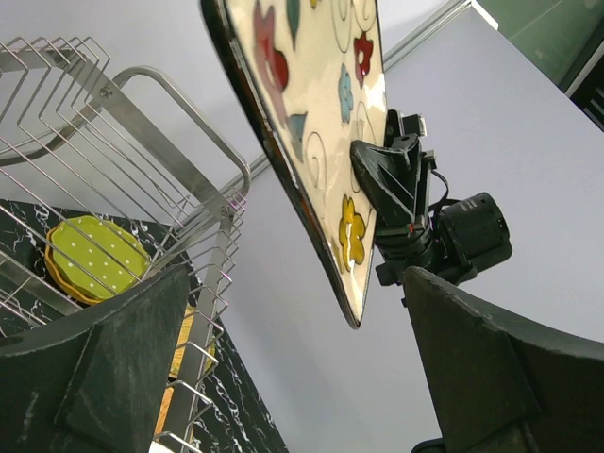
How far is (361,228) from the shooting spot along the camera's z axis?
253mm

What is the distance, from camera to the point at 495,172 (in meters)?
0.773

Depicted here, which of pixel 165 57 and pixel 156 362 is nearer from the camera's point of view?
pixel 156 362

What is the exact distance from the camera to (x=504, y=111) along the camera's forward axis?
0.781 m

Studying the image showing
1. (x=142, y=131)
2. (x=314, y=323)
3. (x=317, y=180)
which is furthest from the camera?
(x=314, y=323)

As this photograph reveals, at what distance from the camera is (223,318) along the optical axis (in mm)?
986

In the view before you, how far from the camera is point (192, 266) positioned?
3.309 ft

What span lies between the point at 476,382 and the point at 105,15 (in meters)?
0.582

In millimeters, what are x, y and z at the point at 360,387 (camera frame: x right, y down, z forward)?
(133, 364, 846)

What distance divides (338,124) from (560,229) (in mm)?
704

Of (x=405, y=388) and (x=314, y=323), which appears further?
(x=314, y=323)

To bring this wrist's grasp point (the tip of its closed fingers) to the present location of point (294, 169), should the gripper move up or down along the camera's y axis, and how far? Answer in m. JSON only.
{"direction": "up", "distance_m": 0.042}

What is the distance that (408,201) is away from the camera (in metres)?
0.295

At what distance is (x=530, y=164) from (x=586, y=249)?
0.195 meters

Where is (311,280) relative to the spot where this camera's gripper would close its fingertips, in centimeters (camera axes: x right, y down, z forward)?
(2.3, 10.7, 76.5)

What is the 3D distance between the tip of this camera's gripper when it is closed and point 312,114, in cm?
7.6

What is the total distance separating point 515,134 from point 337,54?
2.330 ft

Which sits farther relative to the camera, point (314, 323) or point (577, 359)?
point (314, 323)

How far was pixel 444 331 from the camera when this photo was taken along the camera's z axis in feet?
0.353

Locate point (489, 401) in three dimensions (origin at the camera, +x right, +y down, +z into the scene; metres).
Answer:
(0.043, 0.039, 0.083)

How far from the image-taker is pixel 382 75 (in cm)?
31.2

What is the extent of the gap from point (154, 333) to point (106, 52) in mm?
547

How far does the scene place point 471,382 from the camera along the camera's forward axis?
0.302 ft

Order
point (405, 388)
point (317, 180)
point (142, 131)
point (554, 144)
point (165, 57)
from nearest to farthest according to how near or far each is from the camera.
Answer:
point (317, 180) < point (142, 131) < point (165, 57) < point (554, 144) < point (405, 388)

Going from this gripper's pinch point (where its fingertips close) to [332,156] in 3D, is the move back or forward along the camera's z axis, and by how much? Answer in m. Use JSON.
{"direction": "forward", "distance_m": 0.053}

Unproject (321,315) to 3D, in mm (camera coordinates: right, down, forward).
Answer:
(44, 209, 896)

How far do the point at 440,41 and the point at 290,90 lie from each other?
34.14 inches
